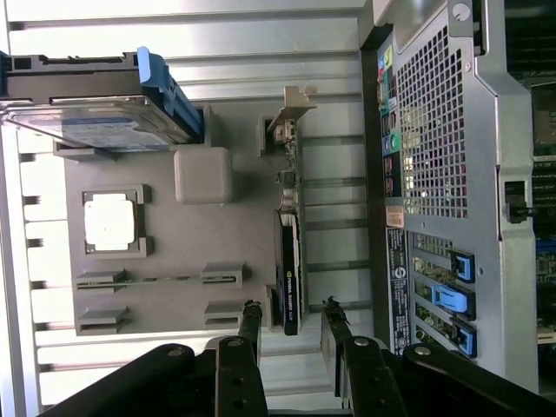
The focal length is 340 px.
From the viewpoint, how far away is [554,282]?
31.4cm

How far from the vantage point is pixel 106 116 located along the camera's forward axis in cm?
19.1

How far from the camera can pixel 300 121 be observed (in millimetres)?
322

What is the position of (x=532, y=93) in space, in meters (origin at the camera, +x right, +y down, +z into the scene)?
(0.231, -0.108, 0.306)

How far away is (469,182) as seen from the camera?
0.590 feet

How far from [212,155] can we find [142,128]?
0.075m

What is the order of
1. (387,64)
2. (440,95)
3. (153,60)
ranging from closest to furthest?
(153,60), (440,95), (387,64)

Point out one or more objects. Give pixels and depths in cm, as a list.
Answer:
- grey holder tray [174,243]: 31.6 cm
- gpu [288,253]: 24.3 cm
- narrow green memory stick [157,281]: 29.8 cm
- processor chip [110,221]: 29.8 cm
- silver hard drive [87,127]: 21.1 cm
- open computer case [435,156]: 21.6 cm

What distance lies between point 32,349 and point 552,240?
49.9cm

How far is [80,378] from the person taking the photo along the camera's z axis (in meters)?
0.326

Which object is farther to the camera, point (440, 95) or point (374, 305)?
point (374, 305)

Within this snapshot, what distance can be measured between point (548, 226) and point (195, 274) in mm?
329

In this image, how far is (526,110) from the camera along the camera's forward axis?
156 mm

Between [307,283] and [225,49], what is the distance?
0.763 ft

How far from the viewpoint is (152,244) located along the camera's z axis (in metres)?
0.314

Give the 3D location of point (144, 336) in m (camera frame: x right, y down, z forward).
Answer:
(-0.126, 0.118, 0.323)

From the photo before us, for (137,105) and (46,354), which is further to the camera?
(46,354)

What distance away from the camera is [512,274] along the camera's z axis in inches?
6.25
